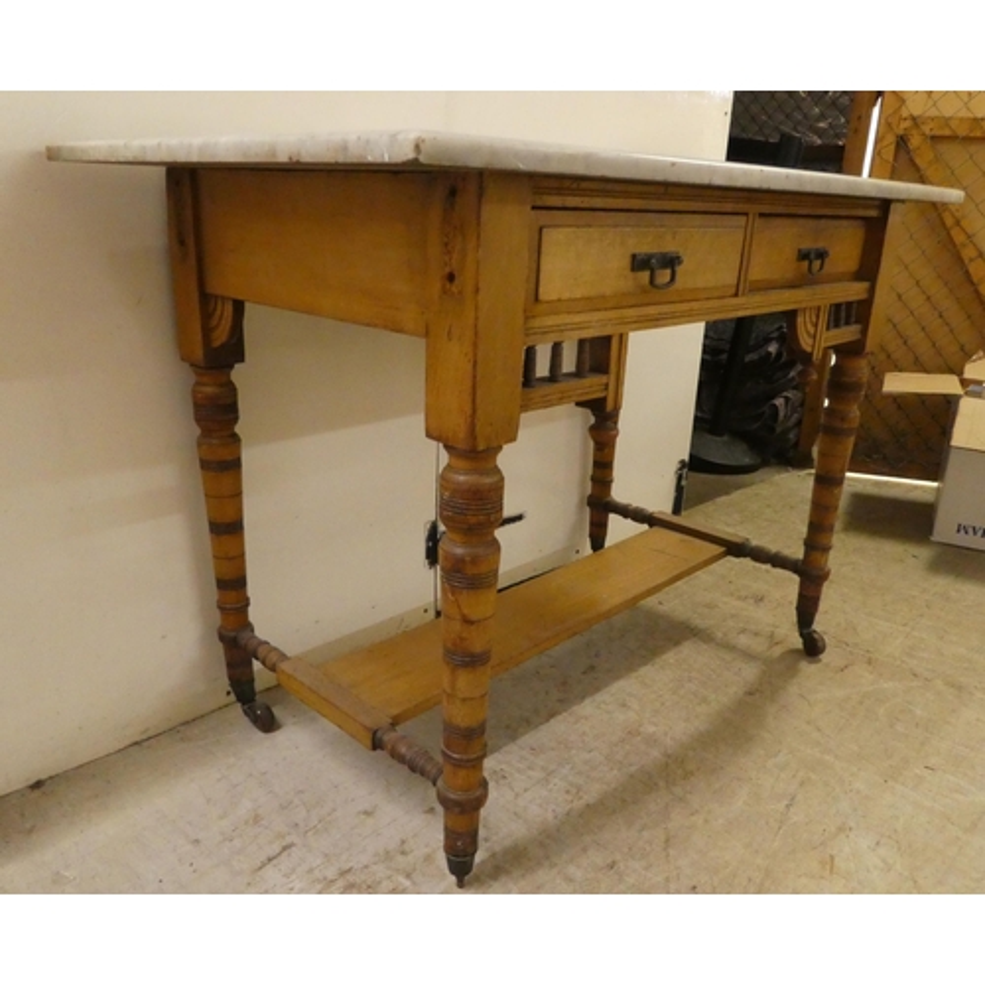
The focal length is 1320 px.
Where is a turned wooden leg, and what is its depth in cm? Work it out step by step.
Location: (465, 641)
Opposite edges: (461, 881), (473, 452)
Size in pixels = sqrt((473 - 461)^2 + (881 - 452)^2) = 429 px
True size ≈ 51.0 cm
Depth = focal length * true size / size in pixels = 1320 * 51.0 / 429 = 156.9 cm
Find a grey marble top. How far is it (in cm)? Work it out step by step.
Location: (481, 154)
Opposite edges: (56, 146), (962, 194)
Size in pixels = sqrt((962 - 56)^2 + (194 - 146)^2) = 907 px
True size ≈ 93.6 cm
Depth = focal length * true size / size in pixels = 1320 * 93.6 / 907 = 136.2 cm
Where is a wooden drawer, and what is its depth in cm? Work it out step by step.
Location: (631, 237)
Opposite edges: (538, 262), (741, 253)
Size in pixels = sqrt((741 - 538)^2 + (262 - 253)^2) = 203 px
True size ≈ 24.3 cm
Depth = focal length * true size / size in pixels = 1320 * 24.3 / 203 = 158.0 cm
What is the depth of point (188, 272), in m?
1.768
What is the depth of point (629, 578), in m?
2.254
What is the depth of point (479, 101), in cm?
212.9
